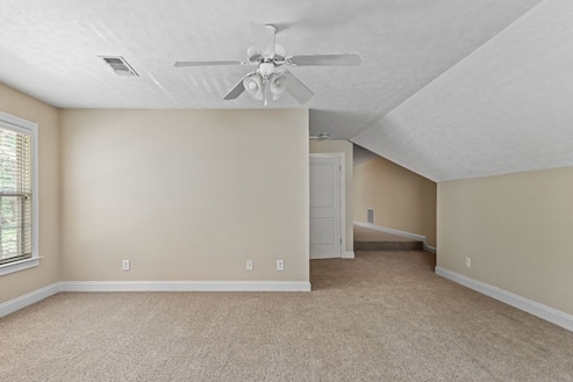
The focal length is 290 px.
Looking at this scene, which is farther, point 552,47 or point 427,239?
point 427,239

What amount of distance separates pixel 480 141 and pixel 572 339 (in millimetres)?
2051

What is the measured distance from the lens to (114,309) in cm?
312

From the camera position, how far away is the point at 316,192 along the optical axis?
19.5ft

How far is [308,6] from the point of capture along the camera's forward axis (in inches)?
74.8

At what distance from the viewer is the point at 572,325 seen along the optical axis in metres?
2.78

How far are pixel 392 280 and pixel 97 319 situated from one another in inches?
151

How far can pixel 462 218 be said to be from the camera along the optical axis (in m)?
4.37

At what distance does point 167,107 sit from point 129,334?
272 centimetres

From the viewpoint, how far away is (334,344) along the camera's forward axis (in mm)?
2440

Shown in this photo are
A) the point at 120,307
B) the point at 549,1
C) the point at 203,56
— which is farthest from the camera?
the point at 120,307

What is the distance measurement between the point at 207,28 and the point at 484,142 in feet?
10.2

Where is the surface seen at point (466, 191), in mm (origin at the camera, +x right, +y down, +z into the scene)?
(2555, 16, 4306)

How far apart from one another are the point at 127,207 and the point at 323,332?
2942mm

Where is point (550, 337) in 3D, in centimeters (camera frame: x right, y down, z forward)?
(233, 131, 264)

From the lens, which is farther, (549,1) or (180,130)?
(180,130)

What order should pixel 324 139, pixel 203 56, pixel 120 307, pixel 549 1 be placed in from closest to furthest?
pixel 549 1 < pixel 203 56 < pixel 120 307 < pixel 324 139

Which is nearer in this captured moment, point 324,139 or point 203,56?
point 203,56

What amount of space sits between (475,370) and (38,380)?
306cm

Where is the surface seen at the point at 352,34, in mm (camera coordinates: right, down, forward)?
(473, -1133, 2213)

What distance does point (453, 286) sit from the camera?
4125 mm

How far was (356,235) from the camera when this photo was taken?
794cm

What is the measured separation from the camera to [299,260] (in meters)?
3.90
